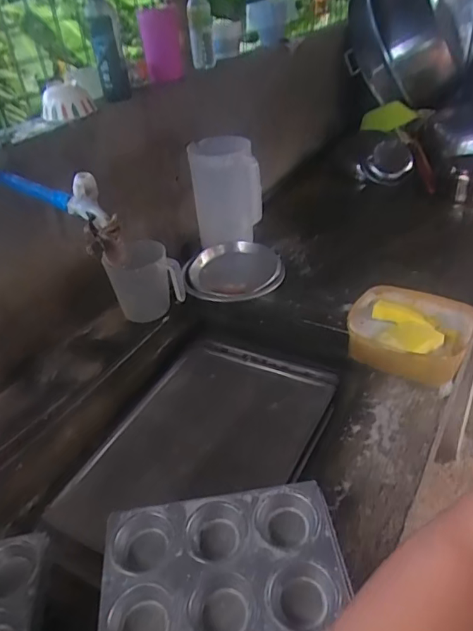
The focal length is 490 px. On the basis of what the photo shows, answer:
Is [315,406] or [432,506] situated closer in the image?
[315,406]

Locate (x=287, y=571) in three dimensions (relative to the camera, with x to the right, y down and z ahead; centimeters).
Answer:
(5.1, 25.8, 49.3)

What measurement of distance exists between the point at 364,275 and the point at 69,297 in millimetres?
694

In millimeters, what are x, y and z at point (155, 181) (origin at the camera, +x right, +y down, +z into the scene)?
(-188, -309, 1127)

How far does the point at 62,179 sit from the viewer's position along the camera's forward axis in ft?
2.874

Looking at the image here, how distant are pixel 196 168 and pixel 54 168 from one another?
1.215ft

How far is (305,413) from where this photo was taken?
87.6 centimetres

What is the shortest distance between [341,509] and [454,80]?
1973 mm

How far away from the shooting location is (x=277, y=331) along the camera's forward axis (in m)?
1.032

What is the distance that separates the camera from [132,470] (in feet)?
2.778

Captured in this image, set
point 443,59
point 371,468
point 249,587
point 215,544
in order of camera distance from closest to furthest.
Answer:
point 249,587
point 215,544
point 371,468
point 443,59

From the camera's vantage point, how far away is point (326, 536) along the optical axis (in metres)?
0.513

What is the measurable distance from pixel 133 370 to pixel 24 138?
465 mm

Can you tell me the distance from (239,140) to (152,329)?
480 mm

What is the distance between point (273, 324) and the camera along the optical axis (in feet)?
3.370

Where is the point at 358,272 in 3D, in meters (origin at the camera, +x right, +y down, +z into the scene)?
(0.301, -0.105, 1.202)

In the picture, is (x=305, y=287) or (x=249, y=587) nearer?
(x=249, y=587)

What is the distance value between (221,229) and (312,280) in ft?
0.909

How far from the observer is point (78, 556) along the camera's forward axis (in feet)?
2.362

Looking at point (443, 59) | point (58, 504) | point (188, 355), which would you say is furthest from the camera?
point (443, 59)

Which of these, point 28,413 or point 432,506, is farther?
point 432,506

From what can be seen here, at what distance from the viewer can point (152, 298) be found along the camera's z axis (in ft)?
3.328

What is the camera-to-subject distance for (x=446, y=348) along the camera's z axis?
794 millimetres
